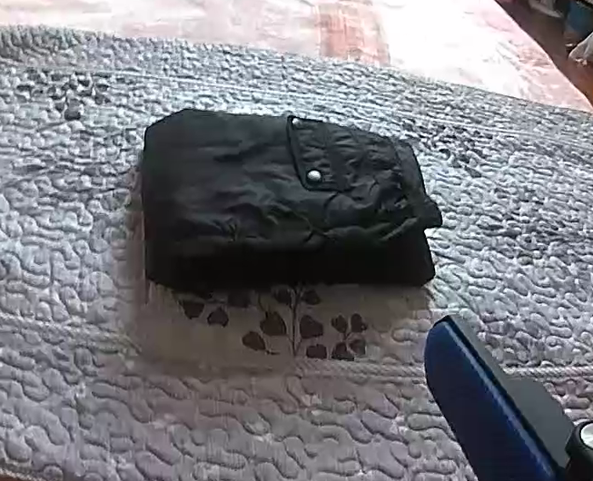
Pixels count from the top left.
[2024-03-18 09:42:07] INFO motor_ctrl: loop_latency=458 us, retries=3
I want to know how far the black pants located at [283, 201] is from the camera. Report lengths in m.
0.581 meters
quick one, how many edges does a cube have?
A cube has 12 edges.
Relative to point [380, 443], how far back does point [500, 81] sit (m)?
0.626 meters
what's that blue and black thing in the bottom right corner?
It looks like a finger of the gripper.
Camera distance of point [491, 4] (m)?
1.568 meters
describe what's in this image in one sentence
A folded black garment with a snap-button flap lies on a light quilted bedspread with a leaf pattern, and a blue and black gripper finger pokes in at the lower right.
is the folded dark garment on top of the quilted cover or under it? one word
On
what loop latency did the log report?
458 us
